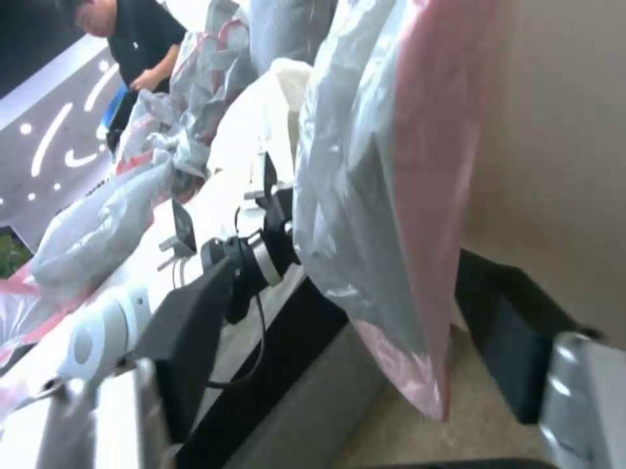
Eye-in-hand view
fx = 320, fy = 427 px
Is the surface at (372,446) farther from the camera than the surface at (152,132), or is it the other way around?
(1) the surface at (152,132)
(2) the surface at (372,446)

1

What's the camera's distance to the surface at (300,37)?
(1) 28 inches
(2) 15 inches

1

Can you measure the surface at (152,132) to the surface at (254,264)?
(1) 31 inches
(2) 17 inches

1

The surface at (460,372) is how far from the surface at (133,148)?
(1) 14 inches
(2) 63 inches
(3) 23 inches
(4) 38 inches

4

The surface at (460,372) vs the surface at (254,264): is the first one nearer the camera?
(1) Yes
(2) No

2

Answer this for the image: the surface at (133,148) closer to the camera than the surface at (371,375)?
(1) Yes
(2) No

2

